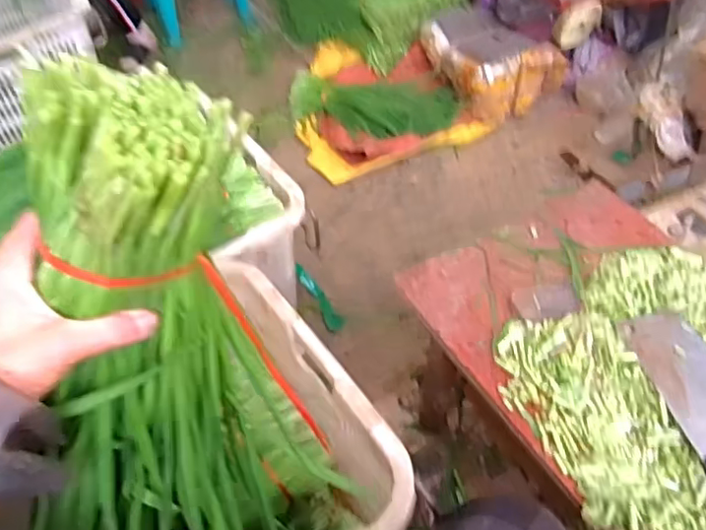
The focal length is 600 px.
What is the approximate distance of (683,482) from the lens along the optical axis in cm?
62.6

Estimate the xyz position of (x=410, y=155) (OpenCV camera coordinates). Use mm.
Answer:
(154, -300, 1638)

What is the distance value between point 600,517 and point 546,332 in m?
0.22

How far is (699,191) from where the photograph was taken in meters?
1.54

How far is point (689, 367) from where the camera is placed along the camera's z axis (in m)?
0.69

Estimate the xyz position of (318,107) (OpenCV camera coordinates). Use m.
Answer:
(-0.105, -0.473, 1.795)

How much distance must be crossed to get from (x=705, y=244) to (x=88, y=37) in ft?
5.31

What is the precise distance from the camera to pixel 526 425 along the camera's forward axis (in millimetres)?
688

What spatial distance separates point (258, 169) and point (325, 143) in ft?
2.19

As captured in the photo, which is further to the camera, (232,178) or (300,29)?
(300,29)

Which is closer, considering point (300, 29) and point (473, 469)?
point (473, 469)

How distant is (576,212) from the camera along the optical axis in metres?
0.91

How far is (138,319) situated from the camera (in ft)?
1.20

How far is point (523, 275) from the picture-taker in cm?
82.8

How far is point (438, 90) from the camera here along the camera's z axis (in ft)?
6.29

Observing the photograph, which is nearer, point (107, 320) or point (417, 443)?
point (107, 320)

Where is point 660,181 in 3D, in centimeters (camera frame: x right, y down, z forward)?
(75.2, -20.5, 149.1)

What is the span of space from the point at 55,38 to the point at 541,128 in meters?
1.38

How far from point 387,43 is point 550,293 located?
137.1 cm

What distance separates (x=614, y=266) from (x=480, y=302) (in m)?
0.20

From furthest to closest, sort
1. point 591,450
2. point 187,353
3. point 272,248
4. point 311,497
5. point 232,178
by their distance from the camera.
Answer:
1. point 232,178
2. point 272,248
3. point 311,497
4. point 591,450
5. point 187,353

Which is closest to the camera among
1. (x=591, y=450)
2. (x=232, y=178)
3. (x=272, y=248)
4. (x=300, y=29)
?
(x=591, y=450)

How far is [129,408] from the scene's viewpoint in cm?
40.5
